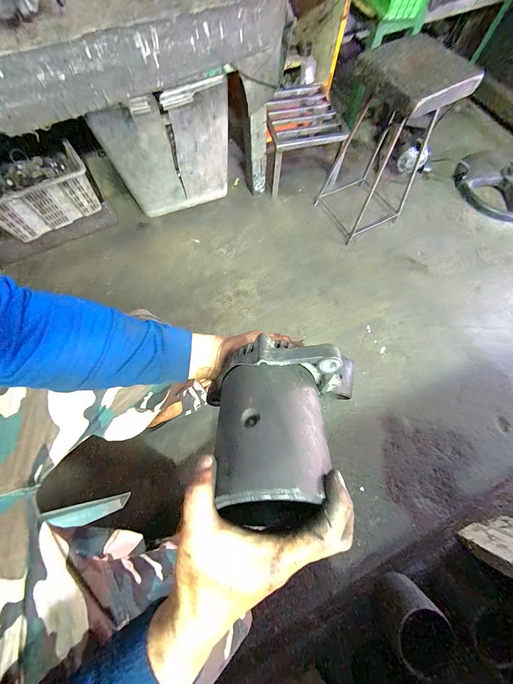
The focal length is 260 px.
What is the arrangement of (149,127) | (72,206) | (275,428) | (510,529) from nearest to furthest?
(275,428)
(510,529)
(149,127)
(72,206)

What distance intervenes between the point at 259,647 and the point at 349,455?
0.505 meters

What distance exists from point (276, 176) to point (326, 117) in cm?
34.2

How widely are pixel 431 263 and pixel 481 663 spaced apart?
1117 mm

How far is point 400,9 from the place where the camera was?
0.906 m

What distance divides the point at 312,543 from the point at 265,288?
86.2 centimetres

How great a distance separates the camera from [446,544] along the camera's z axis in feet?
2.191

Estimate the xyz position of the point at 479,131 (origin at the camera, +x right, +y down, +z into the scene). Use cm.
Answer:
(121.2, -114.3, 138.7)

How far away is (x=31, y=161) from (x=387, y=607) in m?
1.729

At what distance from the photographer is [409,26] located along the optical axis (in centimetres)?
99.9

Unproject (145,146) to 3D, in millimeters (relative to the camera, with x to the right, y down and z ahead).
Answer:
(-359, -629, 823)

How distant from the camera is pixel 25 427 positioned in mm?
301

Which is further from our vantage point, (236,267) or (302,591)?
(236,267)

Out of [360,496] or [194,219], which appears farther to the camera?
[194,219]

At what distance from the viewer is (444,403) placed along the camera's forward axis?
85.2 cm

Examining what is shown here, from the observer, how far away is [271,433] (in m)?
0.215

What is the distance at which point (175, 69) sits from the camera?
662 millimetres

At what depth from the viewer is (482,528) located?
0.654 m

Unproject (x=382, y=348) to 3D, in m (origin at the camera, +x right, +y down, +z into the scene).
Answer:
(0.449, 0.022, 0.912)

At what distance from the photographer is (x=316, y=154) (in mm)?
1221

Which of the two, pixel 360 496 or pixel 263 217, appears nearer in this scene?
pixel 360 496

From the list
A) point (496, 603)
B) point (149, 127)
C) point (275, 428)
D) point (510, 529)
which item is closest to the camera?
point (275, 428)

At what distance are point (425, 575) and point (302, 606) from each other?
0.316 metres
